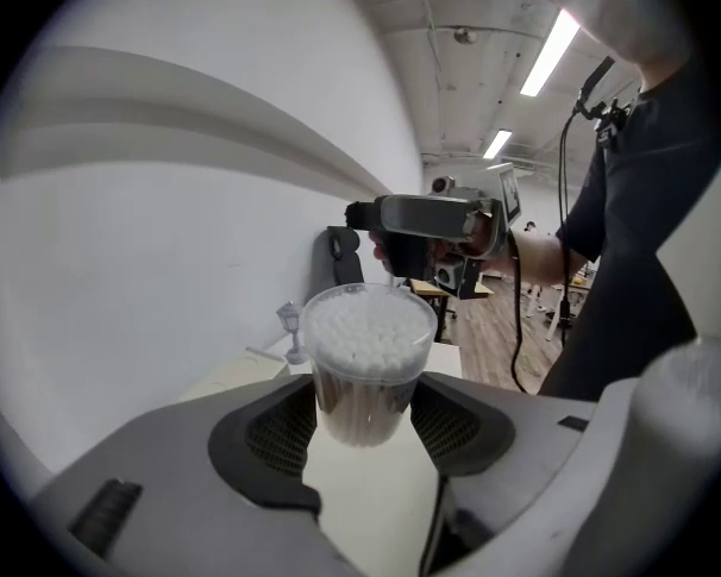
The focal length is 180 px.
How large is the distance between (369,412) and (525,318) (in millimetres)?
3719

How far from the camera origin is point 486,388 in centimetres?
6.3

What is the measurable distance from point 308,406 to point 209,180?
59.0cm

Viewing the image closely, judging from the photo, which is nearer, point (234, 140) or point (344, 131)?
point (234, 140)

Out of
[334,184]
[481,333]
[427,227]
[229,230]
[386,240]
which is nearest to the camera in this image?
[427,227]

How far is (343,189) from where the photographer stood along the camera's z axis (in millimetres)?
1001

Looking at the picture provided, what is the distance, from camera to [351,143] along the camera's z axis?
70.4 cm

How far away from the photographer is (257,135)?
0.437 meters

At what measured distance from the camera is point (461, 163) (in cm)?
388.8

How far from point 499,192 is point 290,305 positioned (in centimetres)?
48.0

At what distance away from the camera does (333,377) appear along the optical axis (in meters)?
0.064

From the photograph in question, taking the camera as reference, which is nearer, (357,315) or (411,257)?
(357,315)

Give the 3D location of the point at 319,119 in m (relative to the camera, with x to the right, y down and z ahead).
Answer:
(-0.147, -0.593, 0.478)

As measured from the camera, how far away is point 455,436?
5.5 centimetres

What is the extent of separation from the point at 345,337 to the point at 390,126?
1.911m

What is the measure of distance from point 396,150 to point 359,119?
95.9 cm

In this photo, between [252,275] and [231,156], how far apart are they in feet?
1.263

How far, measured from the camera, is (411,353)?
0.214ft

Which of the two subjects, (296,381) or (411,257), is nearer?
(296,381)

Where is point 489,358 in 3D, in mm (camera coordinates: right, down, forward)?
(1415, 785, 1659)

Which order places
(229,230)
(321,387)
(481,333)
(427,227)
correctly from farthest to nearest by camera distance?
(481,333), (229,230), (427,227), (321,387)

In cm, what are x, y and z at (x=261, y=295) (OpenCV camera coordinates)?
(-35.6, 2.7, 59.8)

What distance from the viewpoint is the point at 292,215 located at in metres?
0.679
